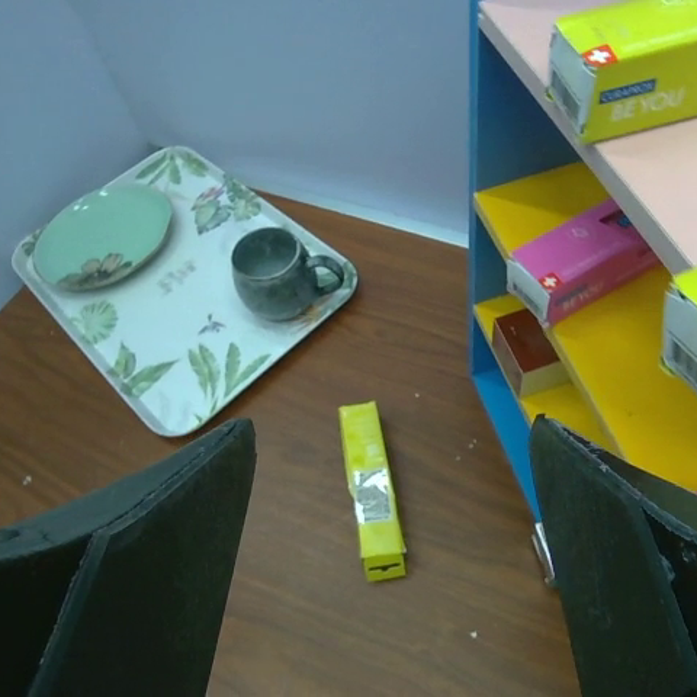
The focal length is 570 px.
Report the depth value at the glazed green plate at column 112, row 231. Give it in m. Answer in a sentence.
The glazed green plate at column 112, row 231 has a depth from the camera of 0.802 meters.
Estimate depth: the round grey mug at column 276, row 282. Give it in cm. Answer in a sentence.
The round grey mug at column 276, row 282 is at a depth of 62.7 centimeters.
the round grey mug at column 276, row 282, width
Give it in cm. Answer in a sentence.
The estimated width of the round grey mug at column 276, row 282 is 10.9 centimeters.
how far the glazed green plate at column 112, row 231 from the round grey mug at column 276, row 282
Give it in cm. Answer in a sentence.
The glazed green plate at column 112, row 231 and the round grey mug at column 276, row 282 are 33.6 centimeters apart.
